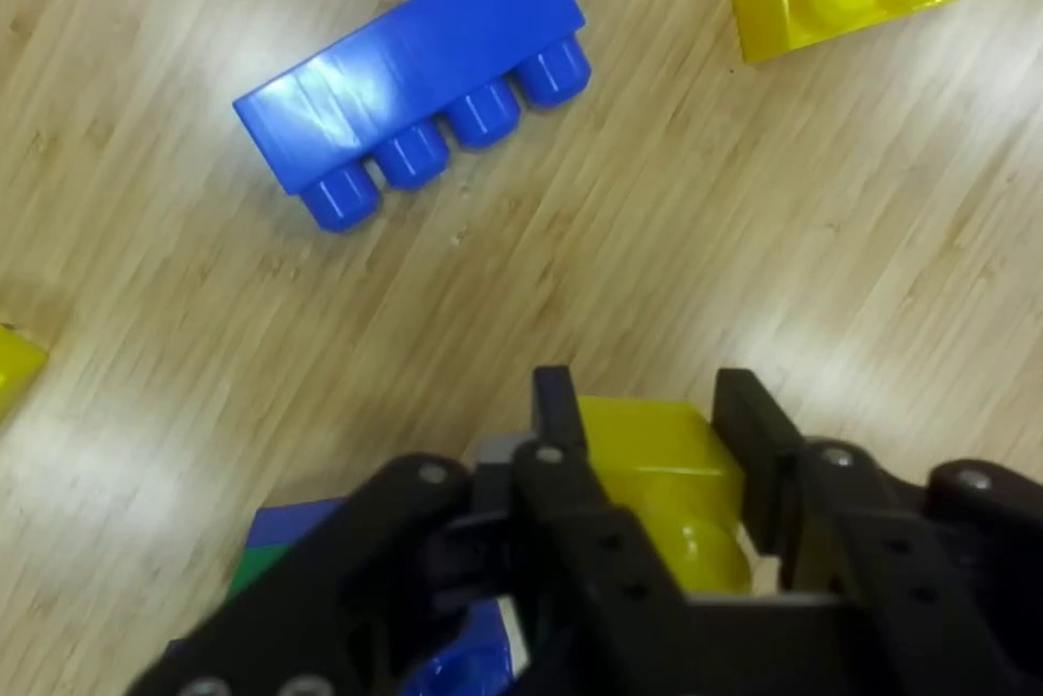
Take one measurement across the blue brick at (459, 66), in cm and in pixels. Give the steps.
Real span ≈ 12.5 cm
Endpoints: (275, 174), (574, 0)
Apparent span = √((574 − 275)² + (174 − 0)²) = 346 px
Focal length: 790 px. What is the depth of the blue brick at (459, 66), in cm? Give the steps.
Depth = focal length × real span / apparent span = 790 × 12.5 / 346 = 28.5 cm
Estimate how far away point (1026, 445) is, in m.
0.391
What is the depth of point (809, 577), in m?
0.118
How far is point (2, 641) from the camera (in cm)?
32.9
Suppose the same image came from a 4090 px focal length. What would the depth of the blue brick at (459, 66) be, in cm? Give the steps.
Depth = focal length × real span / apparent span = 4090 × 12.5 / 346 = 147.8 cm
